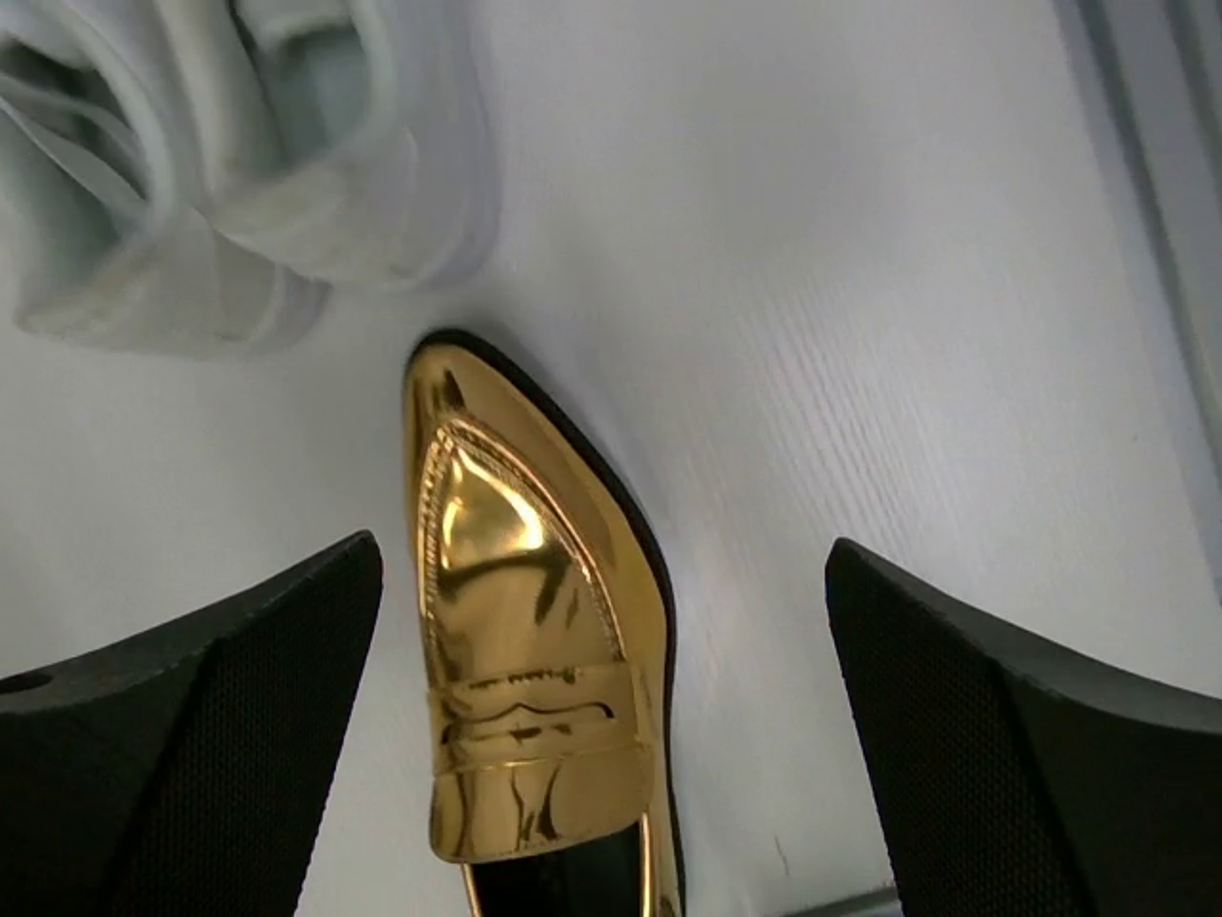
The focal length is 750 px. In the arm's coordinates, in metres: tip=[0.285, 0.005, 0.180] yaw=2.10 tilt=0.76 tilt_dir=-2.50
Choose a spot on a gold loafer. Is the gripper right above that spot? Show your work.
Gold loafer: pixel (541, 574)
Spot straight below the gripper: (647, 452)
Gap right in the image ≈ -0.034 m
Gap up in the image ≈ -0.039 m
Image right, in the arm's axes = (cos(yaw), sin(yaw)) = (cos(2.10), sin(2.10)) = (-0.505, 0.863)
Image up, in the arm's axes = (-sin(yaw), cos(yaw)) = (-0.863, -0.505)
Move = gap right · image right + gap up · image up = -0.034 · (-0.505, 0.863) + (-0.039) · (-0.863, -0.505) = (0.051, -0.010) m
New position = tip + move = (0.285, 0.005) + (0.051, -0.010) = (0.336, -0.005) m
Distance to move = √(0.051² + (-0.010)²) = 0.052 m
Lined up (within 0.02 m)? 0.052 ≥ 0.02, so no
